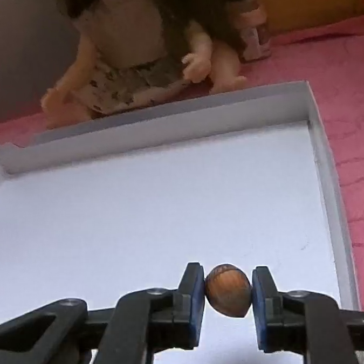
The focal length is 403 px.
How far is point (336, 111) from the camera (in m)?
0.314
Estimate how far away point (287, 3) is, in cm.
41.9
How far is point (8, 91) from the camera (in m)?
0.478
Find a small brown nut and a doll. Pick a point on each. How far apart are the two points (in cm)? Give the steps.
Small brown nut: at (227, 290), depth ≈ 12.6 cm
Doll: at (124, 17), depth ≈ 36.1 cm
Offset across the image ≈ 21.8 cm
Depth offset = 36.1 − 12.6 = 23.5 cm
Distance = √(offset across the image² + depth offset²) = √(21.8² + 23.5²) = 32.1 cm
